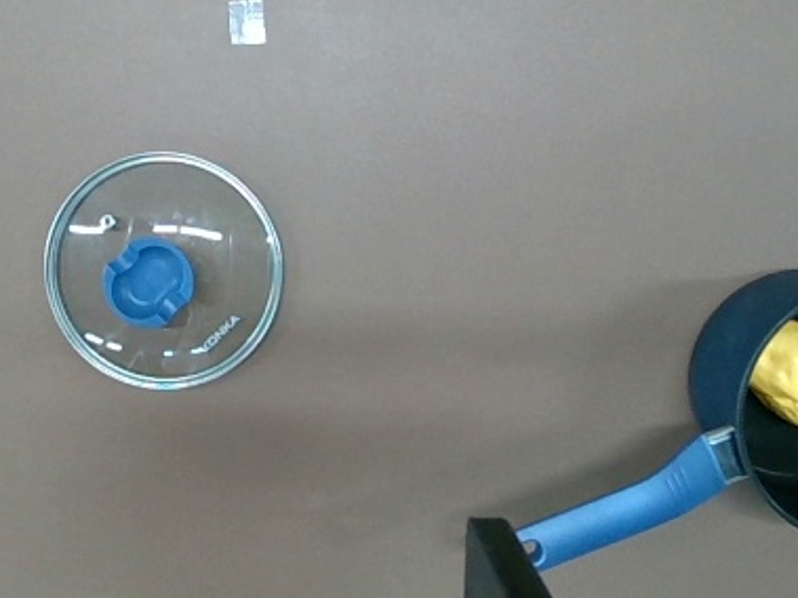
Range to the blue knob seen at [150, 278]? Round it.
21 in

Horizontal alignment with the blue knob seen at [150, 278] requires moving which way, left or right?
Left

